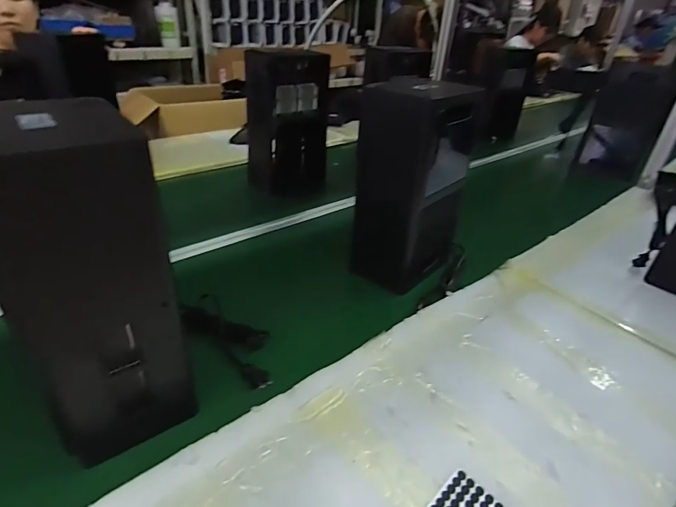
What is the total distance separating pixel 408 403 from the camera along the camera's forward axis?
0.541 m

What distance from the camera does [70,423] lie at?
41.5 cm

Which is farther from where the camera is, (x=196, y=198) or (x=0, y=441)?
(x=196, y=198)

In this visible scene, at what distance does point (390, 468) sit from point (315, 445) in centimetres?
8.9

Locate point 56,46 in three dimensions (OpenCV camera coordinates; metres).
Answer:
(-0.690, -0.509, 0.997)

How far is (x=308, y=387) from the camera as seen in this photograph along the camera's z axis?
536 mm

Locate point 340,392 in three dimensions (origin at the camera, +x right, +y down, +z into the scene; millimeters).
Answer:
(3, 183, 539)

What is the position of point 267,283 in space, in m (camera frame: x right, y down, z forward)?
(-0.133, 0.057, 0.771)

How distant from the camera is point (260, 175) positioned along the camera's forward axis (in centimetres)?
111.0

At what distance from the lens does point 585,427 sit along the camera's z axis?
537 millimetres

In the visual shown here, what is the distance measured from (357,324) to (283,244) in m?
0.292

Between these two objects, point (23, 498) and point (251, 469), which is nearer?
point (251, 469)

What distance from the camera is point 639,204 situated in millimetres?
1145

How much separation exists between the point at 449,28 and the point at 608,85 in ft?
2.106

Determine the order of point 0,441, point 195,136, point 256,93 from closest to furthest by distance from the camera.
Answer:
point 0,441 < point 256,93 < point 195,136

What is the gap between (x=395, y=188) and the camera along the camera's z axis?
694 mm

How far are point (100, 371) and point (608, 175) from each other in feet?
5.235

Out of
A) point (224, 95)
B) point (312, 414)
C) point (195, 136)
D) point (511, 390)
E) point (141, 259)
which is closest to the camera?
point (141, 259)

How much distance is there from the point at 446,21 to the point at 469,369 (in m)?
1.561

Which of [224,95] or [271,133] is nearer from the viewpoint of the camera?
[271,133]

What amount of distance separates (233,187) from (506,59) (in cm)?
126.0

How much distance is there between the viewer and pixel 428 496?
44.1 cm

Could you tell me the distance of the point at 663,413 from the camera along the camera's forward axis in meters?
0.566
